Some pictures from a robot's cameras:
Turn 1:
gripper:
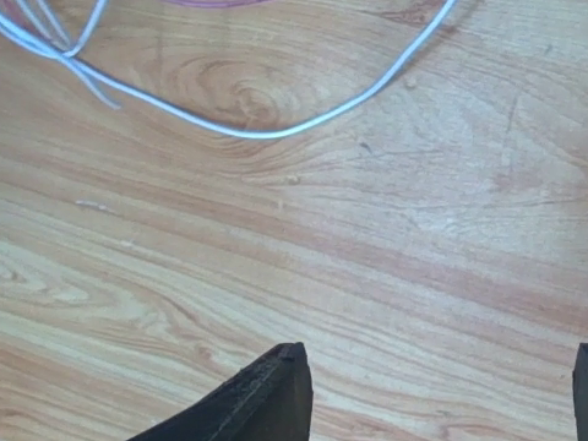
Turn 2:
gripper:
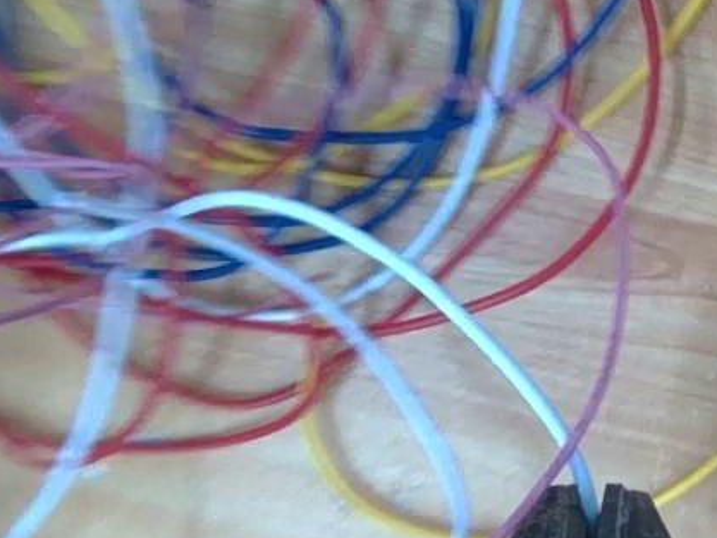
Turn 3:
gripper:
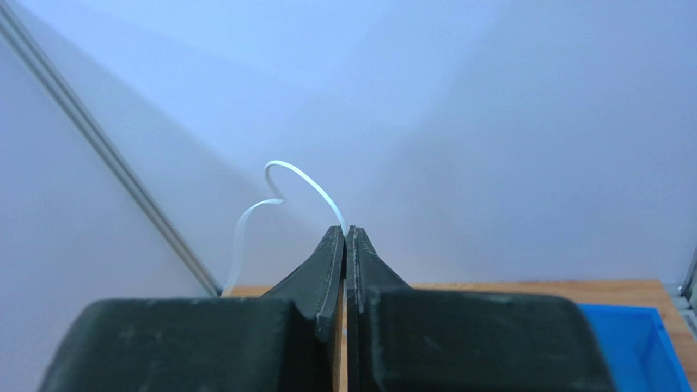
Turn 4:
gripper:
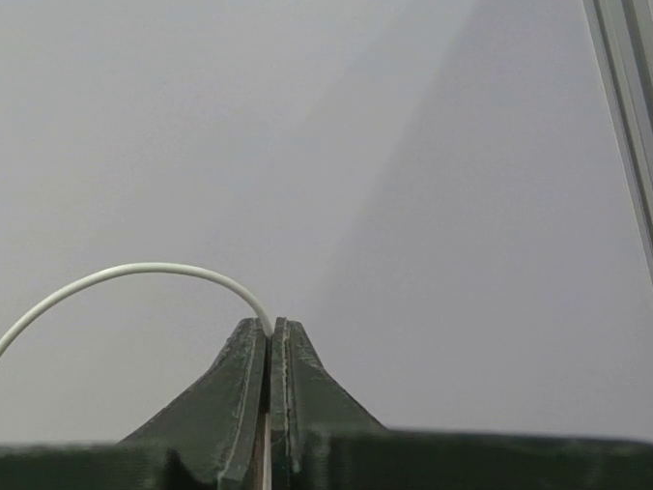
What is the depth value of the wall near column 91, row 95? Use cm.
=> 44.7 centimeters
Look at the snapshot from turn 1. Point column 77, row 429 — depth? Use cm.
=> 33.5 centimeters
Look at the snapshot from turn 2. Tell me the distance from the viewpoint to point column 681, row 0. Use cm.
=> 17.0 centimeters
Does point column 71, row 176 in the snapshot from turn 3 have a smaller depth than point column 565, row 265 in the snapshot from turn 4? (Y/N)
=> N
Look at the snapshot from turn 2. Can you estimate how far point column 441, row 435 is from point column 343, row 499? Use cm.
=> 2.3 centimeters
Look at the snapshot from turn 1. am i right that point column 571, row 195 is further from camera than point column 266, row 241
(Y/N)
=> N
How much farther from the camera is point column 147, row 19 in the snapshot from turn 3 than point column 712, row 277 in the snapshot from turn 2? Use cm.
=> 44.6 centimeters
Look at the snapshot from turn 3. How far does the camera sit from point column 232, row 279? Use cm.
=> 108.1 centimeters
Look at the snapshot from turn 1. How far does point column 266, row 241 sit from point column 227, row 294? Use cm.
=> 2.7 centimeters
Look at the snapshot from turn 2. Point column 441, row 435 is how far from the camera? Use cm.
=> 19.6 centimeters
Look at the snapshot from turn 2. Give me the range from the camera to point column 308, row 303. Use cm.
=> 20.0 centimeters
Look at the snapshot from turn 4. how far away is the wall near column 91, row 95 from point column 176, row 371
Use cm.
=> 22.2 centimeters
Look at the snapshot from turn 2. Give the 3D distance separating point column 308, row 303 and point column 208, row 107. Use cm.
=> 3.7 centimeters
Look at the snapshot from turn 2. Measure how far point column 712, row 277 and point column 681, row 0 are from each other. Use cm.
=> 4.4 centimeters
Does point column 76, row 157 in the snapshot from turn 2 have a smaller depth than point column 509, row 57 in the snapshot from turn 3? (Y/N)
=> Y
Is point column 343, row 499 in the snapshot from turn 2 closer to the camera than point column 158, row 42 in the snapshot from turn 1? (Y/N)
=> Y
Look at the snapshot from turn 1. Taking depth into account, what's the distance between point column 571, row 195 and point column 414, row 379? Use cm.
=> 8.0 centimeters
